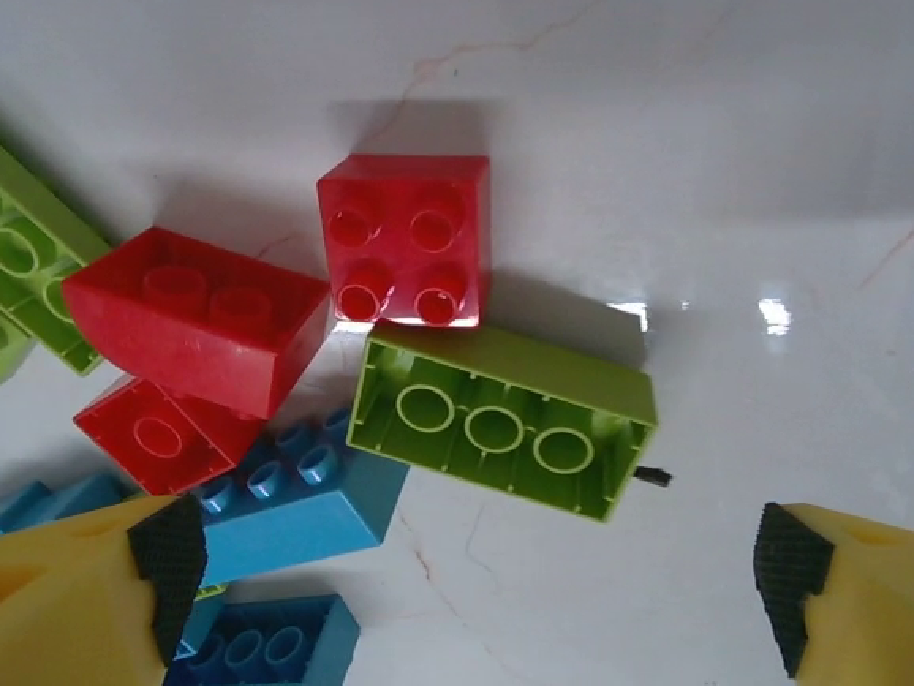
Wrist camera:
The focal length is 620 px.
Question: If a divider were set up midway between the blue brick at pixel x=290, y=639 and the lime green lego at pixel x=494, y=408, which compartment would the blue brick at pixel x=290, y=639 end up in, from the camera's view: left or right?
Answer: left

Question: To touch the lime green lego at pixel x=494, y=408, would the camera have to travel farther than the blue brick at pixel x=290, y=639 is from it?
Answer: no

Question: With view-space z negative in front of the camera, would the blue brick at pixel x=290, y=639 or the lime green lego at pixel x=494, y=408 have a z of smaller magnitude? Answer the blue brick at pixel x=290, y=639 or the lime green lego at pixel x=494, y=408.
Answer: the lime green lego

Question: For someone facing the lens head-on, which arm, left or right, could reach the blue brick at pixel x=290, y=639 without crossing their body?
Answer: right

